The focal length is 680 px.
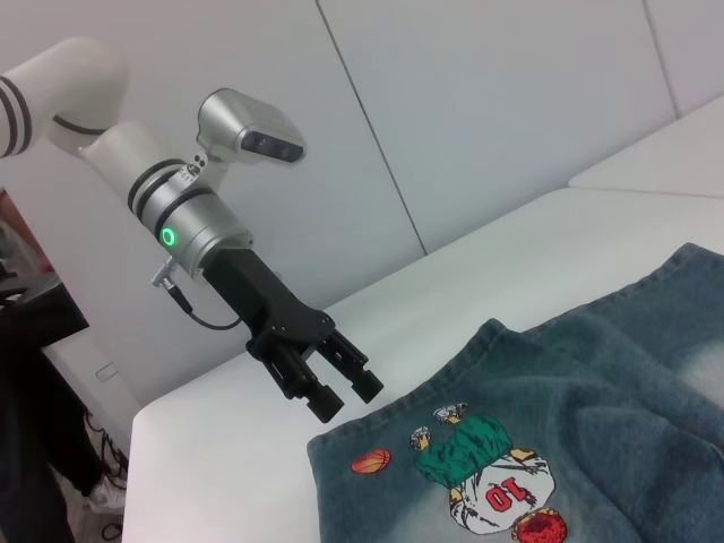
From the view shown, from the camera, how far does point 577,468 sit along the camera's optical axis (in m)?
0.33

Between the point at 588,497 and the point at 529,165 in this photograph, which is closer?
the point at 588,497

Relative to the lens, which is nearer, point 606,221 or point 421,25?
point 606,221

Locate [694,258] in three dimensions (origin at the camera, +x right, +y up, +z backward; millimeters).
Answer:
(238, 10, -506)

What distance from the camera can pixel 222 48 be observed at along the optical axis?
2.467 ft

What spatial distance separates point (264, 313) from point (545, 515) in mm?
225

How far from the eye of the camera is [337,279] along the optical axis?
84.6 centimetres

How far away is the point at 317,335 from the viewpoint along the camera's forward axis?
0.48 meters

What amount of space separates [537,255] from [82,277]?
490 millimetres

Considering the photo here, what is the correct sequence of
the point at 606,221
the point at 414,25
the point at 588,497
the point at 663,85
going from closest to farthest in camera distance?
the point at 588,497 < the point at 606,221 < the point at 414,25 < the point at 663,85

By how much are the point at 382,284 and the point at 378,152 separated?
0.16 metres

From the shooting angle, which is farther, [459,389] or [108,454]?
[108,454]

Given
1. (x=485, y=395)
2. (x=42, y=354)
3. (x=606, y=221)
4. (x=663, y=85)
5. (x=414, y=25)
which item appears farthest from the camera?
(x=42, y=354)

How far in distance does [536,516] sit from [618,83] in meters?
0.68

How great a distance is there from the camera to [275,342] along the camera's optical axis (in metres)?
0.47

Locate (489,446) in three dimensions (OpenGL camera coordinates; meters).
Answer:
(0.076, -0.109, -0.430)

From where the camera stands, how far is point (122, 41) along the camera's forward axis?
72.2 cm

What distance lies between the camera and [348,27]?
782mm

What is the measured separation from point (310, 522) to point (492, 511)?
5.03 inches

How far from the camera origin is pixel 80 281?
2.485 feet

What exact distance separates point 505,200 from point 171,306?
0.43 meters

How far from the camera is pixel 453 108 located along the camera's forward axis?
0.83 metres

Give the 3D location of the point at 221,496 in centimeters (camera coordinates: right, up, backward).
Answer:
(-11.1, -16.9, -52.2)
